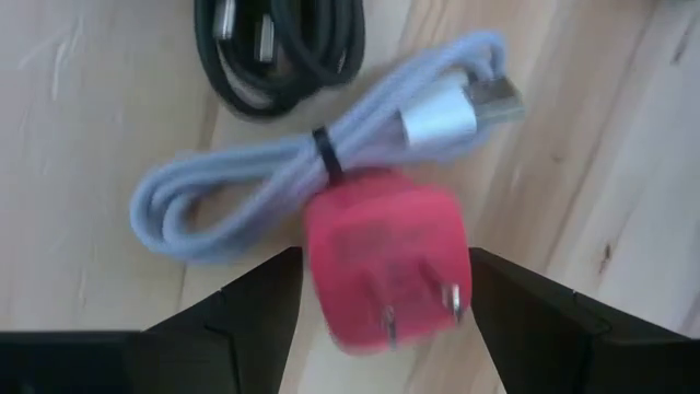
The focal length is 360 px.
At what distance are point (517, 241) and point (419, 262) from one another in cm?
6.7

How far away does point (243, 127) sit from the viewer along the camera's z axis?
3.89 inches

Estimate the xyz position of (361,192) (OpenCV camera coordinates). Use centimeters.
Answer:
(0.2, -0.2, 8.1)

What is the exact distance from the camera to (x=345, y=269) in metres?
0.072

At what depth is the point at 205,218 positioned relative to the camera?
0.102 meters

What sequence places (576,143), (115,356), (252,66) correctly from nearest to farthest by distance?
(115,356)
(252,66)
(576,143)

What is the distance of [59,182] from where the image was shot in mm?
94

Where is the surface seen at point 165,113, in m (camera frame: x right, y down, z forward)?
(-0.050, -0.023, 0.094)

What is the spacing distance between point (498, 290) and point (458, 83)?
5.1 centimetres

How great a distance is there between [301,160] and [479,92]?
46 mm

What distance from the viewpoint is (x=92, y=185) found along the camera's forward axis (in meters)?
0.095

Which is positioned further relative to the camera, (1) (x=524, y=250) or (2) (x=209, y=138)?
(1) (x=524, y=250)

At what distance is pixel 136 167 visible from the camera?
96 mm

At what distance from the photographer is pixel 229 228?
0.085 m

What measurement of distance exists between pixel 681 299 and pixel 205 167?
7.51 inches

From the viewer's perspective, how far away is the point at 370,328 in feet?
0.246

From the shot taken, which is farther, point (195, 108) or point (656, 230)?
point (656, 230)

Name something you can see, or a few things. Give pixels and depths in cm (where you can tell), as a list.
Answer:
- pale grey cable [281,189]
- plug [385,257]: 7.3 cm
